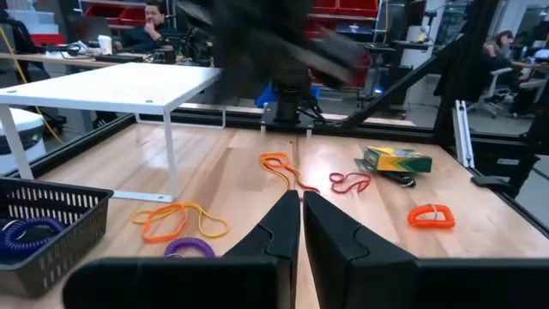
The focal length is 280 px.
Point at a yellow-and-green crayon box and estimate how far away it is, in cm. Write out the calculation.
Location: (388, 159)
Edges: (364, 157), (431, 162)
Apparent size = √((431 - 364)² + (162 - 157)²) = 67 px
Actual size ≈ 11.4 cm
Distance = focal length × actual size / apparent size = 280 × 11.4 / 67 = 47.6 cm
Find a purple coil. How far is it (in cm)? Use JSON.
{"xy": [190, 241], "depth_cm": 31.0}
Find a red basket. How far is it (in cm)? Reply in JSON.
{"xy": [132, 16], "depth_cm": 312.0}
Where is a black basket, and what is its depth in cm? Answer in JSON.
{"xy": [33, 198], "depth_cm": 31.4}
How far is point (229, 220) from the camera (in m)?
0.36
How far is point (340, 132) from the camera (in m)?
0.66
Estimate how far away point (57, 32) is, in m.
2.17
